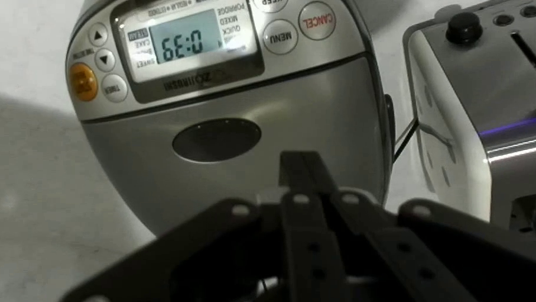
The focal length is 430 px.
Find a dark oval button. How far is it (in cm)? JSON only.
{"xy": [217, 140], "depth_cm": 28.1}
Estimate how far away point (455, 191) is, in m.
0.417
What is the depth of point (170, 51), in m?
0.266
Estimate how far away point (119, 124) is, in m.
0.288
